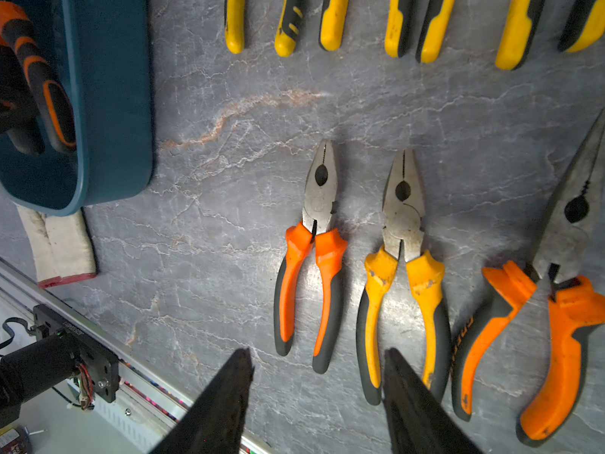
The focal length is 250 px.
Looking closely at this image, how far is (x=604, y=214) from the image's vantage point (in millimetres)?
120

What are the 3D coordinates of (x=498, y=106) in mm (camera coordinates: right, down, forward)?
(106, -61, 131)

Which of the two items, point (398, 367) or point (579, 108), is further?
point (579, 108)

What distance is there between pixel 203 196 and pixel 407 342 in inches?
7.85

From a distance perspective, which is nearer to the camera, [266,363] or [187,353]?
[266,363]

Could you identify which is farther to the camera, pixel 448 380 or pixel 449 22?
pixel 448 380

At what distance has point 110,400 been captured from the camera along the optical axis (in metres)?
0.368

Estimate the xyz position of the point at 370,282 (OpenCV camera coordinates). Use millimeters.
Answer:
(44, 32, 160)

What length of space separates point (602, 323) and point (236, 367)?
0.159 meters

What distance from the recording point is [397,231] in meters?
0.149

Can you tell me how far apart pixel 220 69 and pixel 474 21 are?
174mm

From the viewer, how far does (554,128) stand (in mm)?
123

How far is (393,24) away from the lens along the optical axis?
0.430 feet

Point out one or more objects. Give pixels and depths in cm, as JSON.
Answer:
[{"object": "grey marbled worktop", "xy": [223, 196], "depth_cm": 22.4}]

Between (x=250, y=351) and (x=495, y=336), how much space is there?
0.194 meters

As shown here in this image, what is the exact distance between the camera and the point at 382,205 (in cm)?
15.2

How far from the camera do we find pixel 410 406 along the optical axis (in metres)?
0.069

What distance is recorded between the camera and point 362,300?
0.169m
